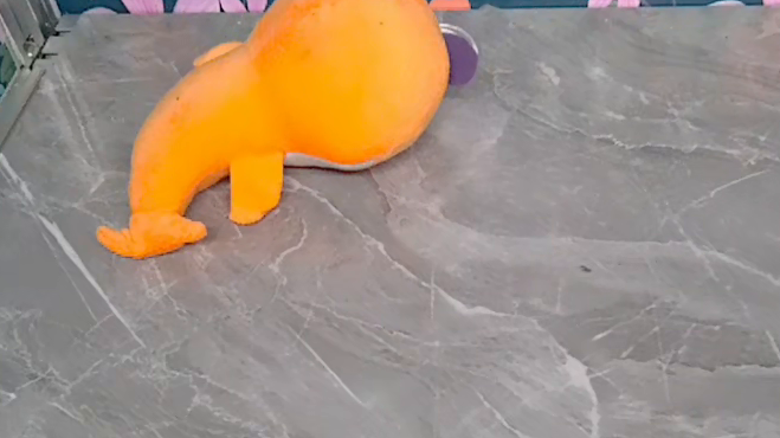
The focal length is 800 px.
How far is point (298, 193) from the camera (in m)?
0.486
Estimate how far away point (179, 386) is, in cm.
40.7
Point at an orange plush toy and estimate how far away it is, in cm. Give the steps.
Location: (332, 87)
Edge pixels: (113, 251), (428, 3)
Span in pixels = sqrt((428 - 113)^2 + (251 - 3)^2) = 401 px
True span ≈ 22.0 cm
Depth = focal length * true span / span in pixels = 800 * 22.0 / 401 = 43.9 cm
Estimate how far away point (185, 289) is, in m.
0.447
